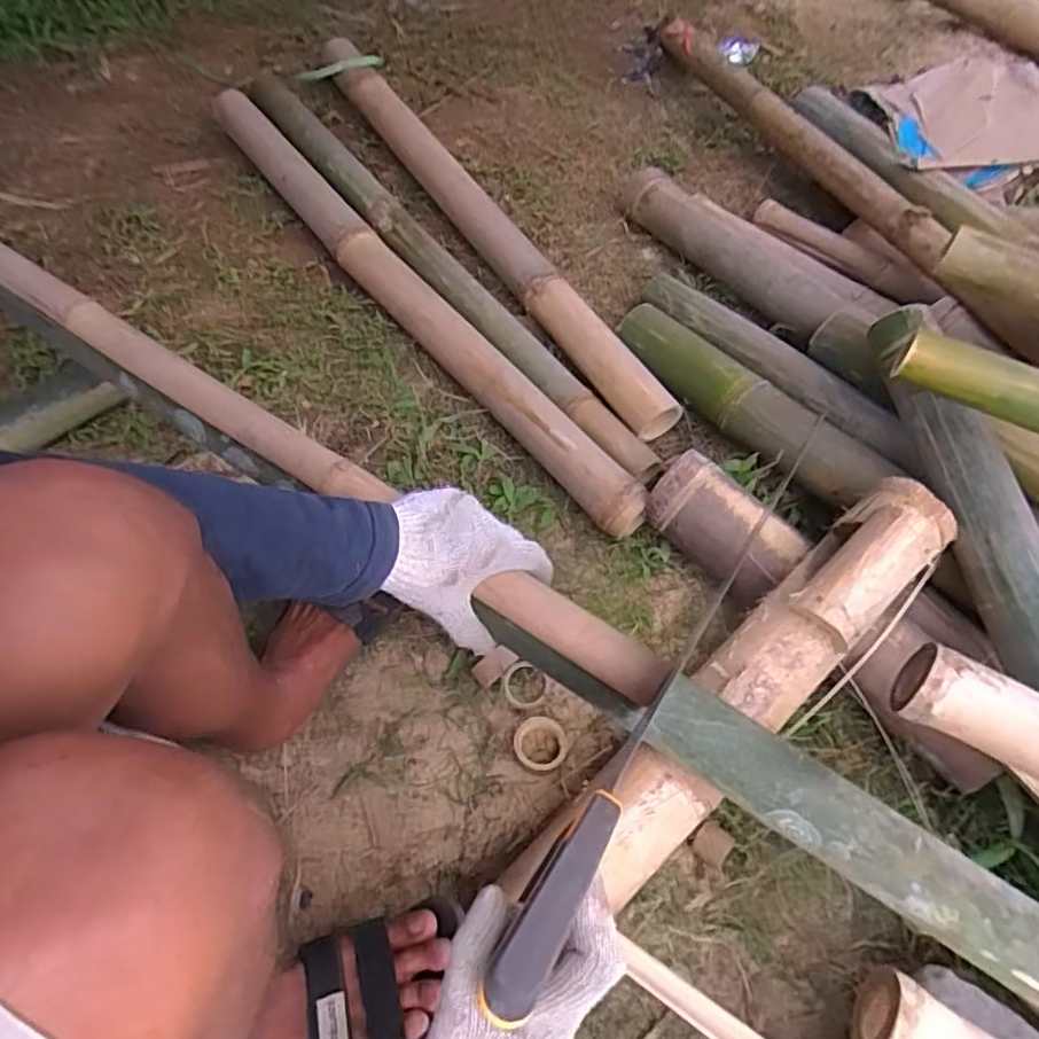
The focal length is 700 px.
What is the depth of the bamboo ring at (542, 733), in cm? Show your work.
Edge pixels: (540, 715), (540, 774)
Physical size ≈ 5.8 cm
Apparent size = 774 - 715 = 59 px
Distance from the camera = focal length · physical size / apparent size = 700 · 5.8 / 59 = 68.8 cm
